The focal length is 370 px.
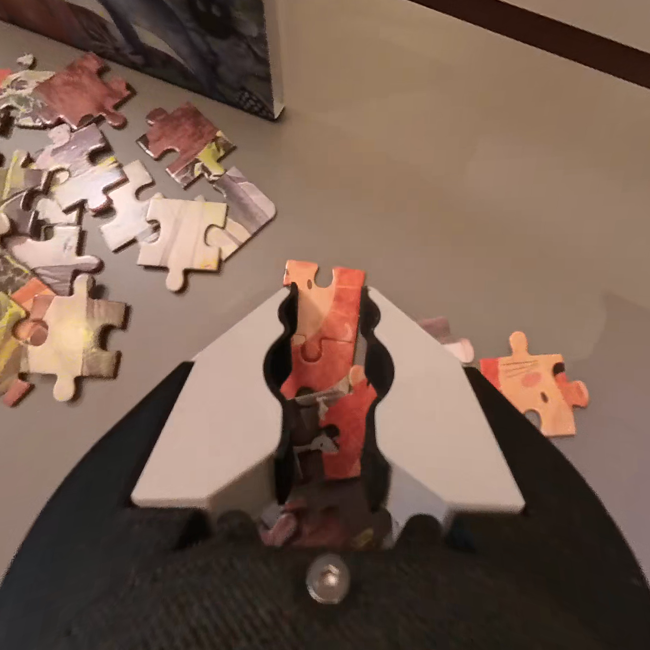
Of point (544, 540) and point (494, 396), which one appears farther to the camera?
point (494, 396)

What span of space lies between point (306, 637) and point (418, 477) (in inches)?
1.21

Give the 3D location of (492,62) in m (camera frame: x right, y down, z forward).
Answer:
(0.083, -0.130, 0.181)

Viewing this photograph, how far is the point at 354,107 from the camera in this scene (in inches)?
6.93

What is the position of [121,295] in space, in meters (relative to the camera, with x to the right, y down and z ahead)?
(-0.086, -0.013, 0.157)

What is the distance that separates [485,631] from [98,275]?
17.3 centimetres

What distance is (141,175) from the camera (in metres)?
0.167

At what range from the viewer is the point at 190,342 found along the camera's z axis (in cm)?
15.2

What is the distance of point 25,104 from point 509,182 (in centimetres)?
22.9

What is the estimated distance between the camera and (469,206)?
0.165 m

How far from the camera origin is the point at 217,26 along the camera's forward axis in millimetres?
142

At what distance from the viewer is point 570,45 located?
0.600 ft

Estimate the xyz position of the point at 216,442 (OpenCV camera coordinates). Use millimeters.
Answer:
(-21, 23, 74)

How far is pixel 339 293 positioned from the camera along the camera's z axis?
0.156m

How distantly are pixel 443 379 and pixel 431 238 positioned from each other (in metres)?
0.091

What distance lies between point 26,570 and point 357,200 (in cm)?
15.6

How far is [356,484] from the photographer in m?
0.140

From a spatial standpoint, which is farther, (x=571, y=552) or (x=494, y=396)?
(x=494, y=396)

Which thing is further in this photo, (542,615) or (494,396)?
(494,396)

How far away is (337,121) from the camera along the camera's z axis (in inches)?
6.88

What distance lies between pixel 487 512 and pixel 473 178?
150 mm
